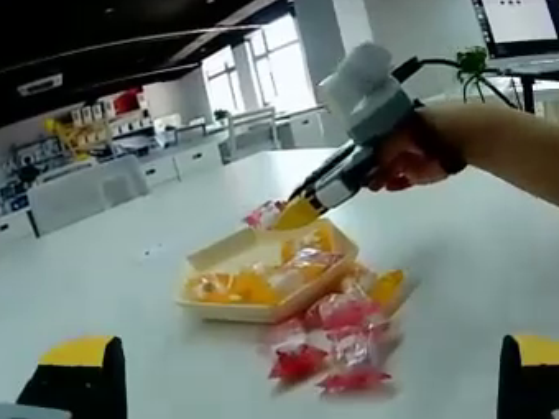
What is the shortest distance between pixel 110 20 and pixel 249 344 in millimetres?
4864

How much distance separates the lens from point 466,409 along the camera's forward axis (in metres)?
0.166

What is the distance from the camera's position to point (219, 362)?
28.0 centimetres

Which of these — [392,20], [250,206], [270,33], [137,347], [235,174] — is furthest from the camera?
[270,33]

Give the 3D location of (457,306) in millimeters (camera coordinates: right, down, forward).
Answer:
(149, 87, 261)

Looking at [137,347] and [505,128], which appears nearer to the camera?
[505,128]

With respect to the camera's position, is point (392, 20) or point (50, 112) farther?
point (50, 112)

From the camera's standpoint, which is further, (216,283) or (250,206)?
(250,206)

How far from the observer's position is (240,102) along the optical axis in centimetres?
539.1

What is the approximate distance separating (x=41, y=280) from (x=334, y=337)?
598 mm

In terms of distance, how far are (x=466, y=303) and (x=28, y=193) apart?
1206mm

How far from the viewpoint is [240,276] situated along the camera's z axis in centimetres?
35.7

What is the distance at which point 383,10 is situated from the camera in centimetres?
439.2

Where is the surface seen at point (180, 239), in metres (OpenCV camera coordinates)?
(-0.183, 0.056, 0.620)

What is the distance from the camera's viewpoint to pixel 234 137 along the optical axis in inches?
113.21

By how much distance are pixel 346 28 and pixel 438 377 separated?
14.486 ft

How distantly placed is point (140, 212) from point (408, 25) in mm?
4765

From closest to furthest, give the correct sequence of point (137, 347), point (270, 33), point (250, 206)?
point (137, 347) → point (250, 206) → point (270, 33)

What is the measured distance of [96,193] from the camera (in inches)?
42.71

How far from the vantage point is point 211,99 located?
5.570 m

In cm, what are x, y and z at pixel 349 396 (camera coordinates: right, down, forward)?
(4.4, 13.0, 21.1)

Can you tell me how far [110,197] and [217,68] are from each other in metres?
4.810

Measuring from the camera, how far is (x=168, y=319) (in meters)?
0.362
